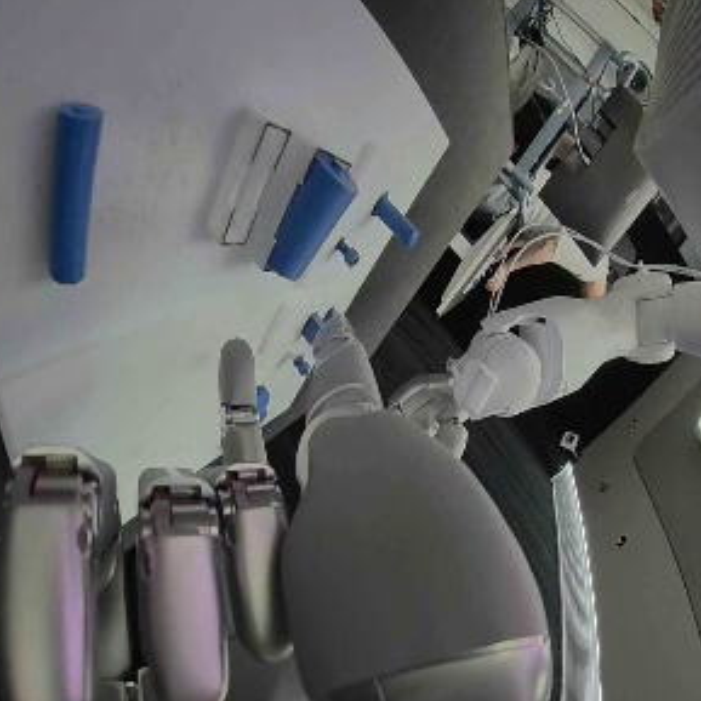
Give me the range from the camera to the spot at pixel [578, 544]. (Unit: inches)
78.9
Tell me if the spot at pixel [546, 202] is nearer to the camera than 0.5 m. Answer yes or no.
No
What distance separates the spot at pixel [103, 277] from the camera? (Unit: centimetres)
11.8
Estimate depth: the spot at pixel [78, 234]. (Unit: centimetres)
8.5
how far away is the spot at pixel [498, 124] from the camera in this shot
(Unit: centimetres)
45.1
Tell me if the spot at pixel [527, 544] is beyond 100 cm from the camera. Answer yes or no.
Yes
